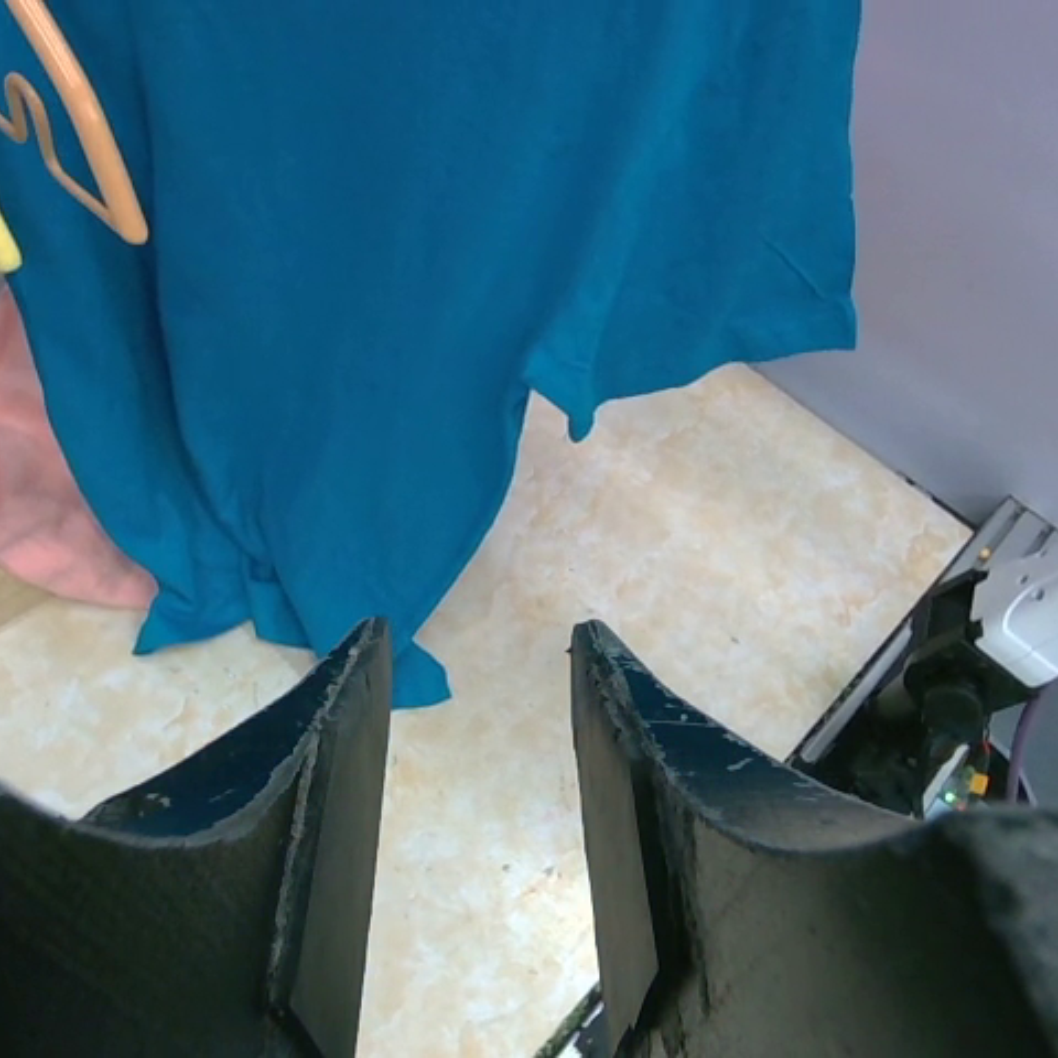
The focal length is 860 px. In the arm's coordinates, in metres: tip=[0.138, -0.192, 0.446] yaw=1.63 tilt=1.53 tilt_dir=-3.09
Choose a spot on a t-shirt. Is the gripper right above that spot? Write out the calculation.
T-shirt: at (596, 153)
Spot straight below the gripper: (378, 1027)
Error right in the image ≈ 0.047 m
Error up in the image ≈ 0.235 m
Image right, in the arm's axes = (cos(yaw), sin(yaw)) = (cos(1.63), sin(1.63)) = (-0.059, 0.998)
Image up, in the arm's axes = (-sin(yaw), cos(yaw)) = (-0.998, -0.059)
Move = error right × image right + error up × image up = 0.047 × (-0.059, 0.998) + 0.235 × (-0.998, -0.059) = (-0.237, 0.033) m
Goal = tip + move = (0.138, -0.192) + (-0.237, 0.033) = (-0.099, -0.159) m
Length of the move = √((-0.237)² + 0.033²) = 0.239 m
Lined up (within 0.02 m)? 0.239 ≥ 0.02, so no
